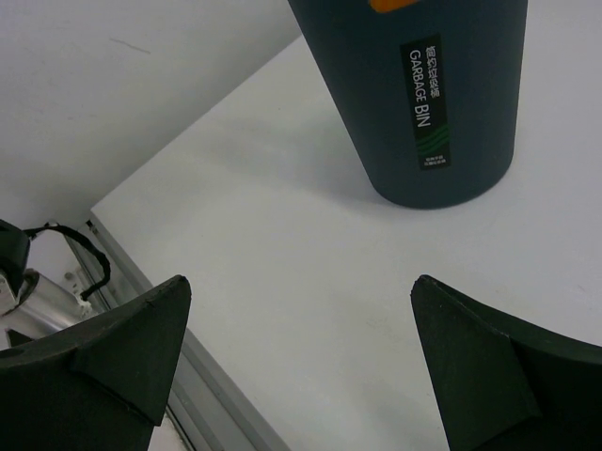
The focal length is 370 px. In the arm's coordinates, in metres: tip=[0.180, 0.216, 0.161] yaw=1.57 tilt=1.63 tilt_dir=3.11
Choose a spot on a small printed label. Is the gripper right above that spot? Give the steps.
Small printed label: at (420, 55)
Where the gripper would land: (397, 417)
Error right in the picture ≈ 0.086 m
Error up in the picture ≈ 0.170 m
Picture right, in the arm's axes = (cos(yaw), sin(yaw)) = (cos(1.57), sin(1.57)) = (0.001, 1.000)
Picture up, in the arm's axes = (-sin(yaw), cos(yaw)) = (-1.000, 0.001)
Move = error right × picture right + error up × picture up = 0.086 × (0.001, 1.000) + 0.170 × (-1.000, 0.001) = (-0.170, 0.086) m
New position = tip + move = (0.180, 0.216) + (-0.170, 0.086) = (0.010, 0.302) m
Distance to move = √((-0.170)² + 0.086²) = 0.191 m
Lined up (within 0.02 m)? 0.191 ≥ 0.02, so no
